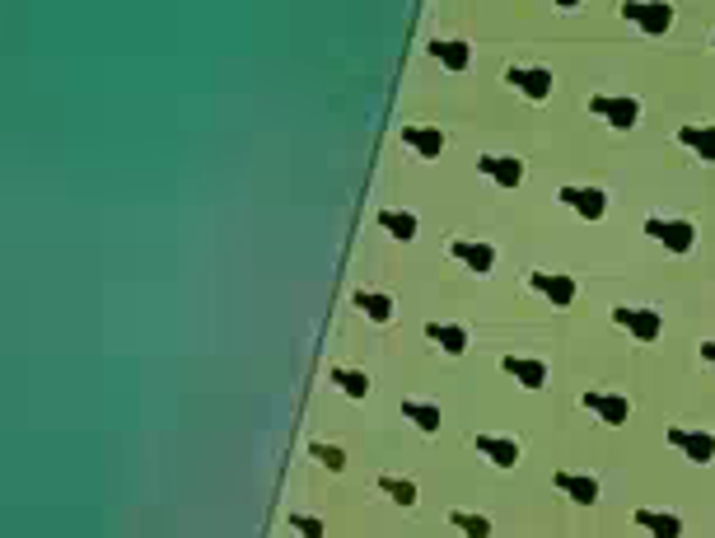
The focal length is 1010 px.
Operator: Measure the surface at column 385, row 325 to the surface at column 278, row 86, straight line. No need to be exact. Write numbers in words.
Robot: Nineteen centimetres.
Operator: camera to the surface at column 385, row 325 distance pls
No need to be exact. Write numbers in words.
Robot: Sixty-eight centimetres.
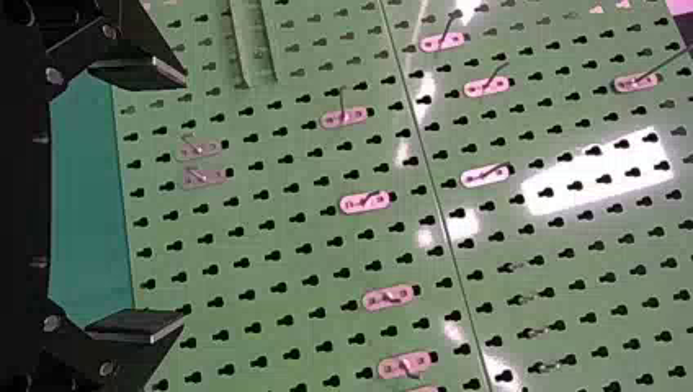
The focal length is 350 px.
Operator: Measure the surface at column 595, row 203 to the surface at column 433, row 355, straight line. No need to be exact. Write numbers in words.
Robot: Forty-one centimetres.
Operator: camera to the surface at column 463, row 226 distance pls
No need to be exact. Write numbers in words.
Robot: Sixty-four centimetres.
